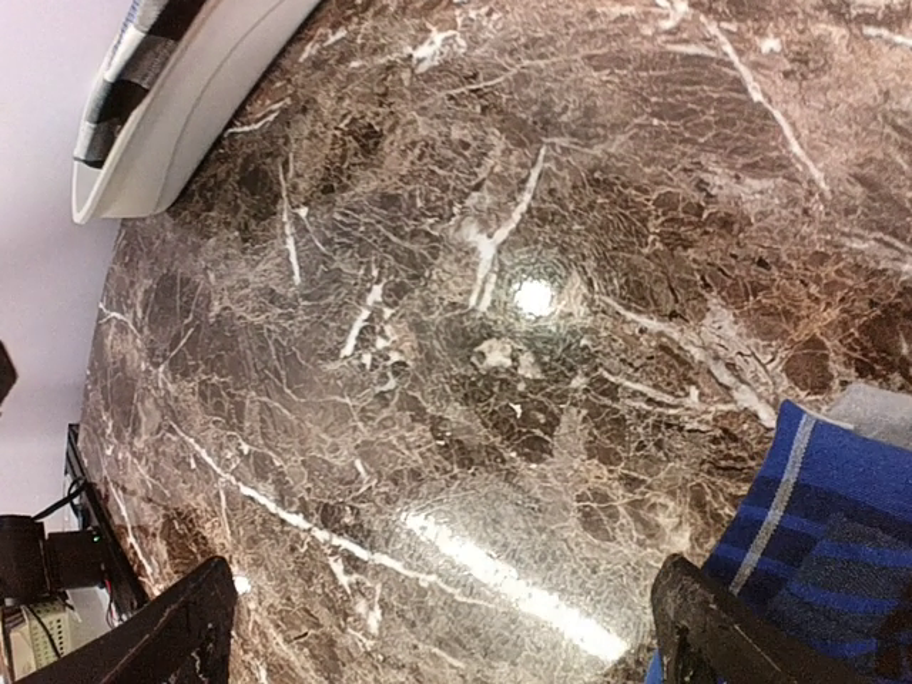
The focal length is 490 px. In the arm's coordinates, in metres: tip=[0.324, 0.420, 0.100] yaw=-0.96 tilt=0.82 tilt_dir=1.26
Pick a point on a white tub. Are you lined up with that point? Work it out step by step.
White tub: pixel (185, 107)
Where the gripper would land if lowered straight down: (568, 524)
Gap right in the picture ≈ -0.228 m
Gap up in the picture ≈ 0.245 m
Picture right, in the arm's axes = (cos(yaw), sin(yaw)) = (cos(-0.96), sin(-0.96)) = (0.574, -0.819)
Picture up, in the arm's axes = (-sin(yaw), cos(yaw)) = (0.819, 0.574)
Move = gap right × picture right + gap up × picture up = -0.228 × (0.574, -0.819) + 0.245 × (0.819, 0.574) = (0.070, 0.327) m
Target = tip + move = (0.324, 0.420) + (0.070, 0.327) = (0.394, 0.747) m
Distance to move = √(0.070² + 0.327²) = 0.334 m
Lined up (within 0.02 m)? 0.334 ≥ 0.02, so no
